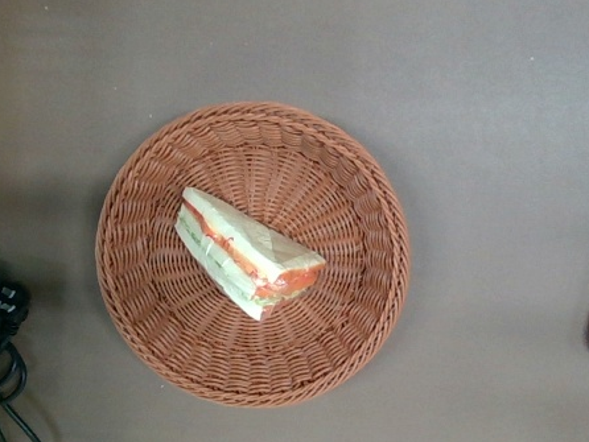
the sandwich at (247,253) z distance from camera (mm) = 423
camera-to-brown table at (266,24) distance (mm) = 496
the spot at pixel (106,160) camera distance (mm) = 521
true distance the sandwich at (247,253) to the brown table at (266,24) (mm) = 226
